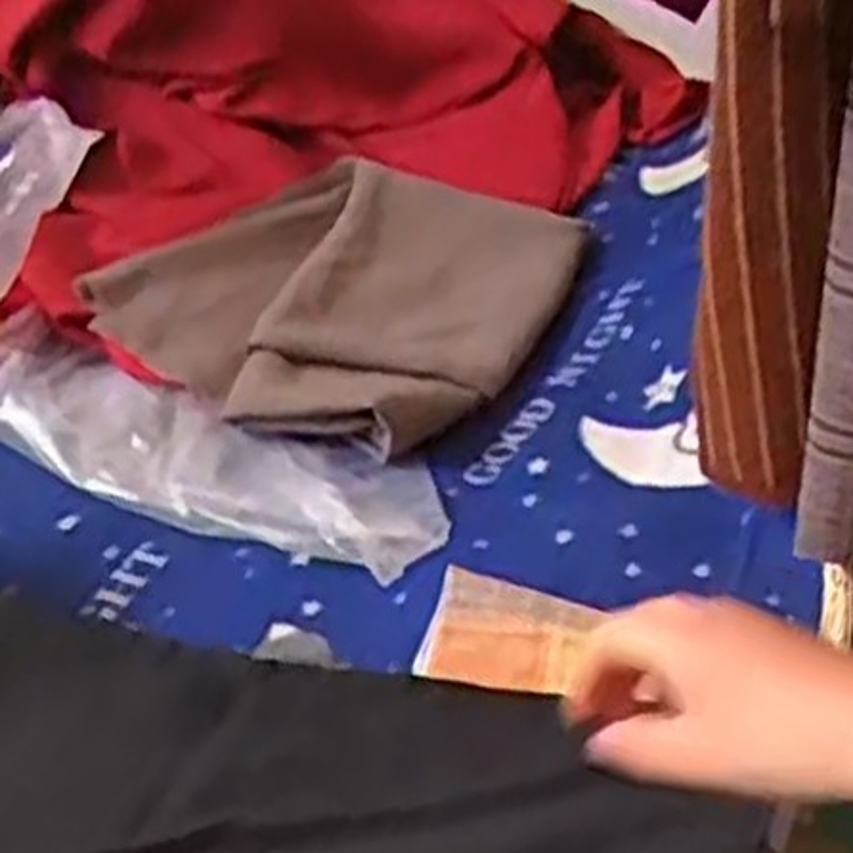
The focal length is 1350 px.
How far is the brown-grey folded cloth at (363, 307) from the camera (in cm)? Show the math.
Endpoints: (83, 275), (502, 391)
True size ≈ 28.8 cm
Size in pixels = √((502 − 83)² + (391 − 275)²) = 435 px
Depth = focal length × true size ÷ size in pixels = 1350 × 28.8 ÷ 435 = 89.4 cm
